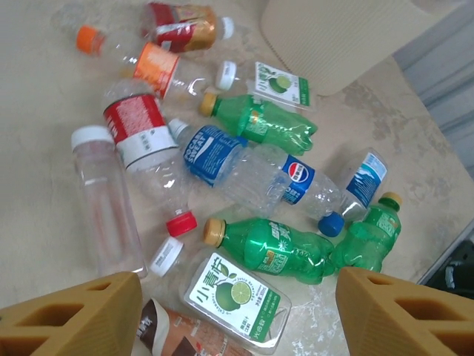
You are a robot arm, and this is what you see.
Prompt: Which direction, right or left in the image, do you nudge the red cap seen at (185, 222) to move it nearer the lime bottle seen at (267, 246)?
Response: right

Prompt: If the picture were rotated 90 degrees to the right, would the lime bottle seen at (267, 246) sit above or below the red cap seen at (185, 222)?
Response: below

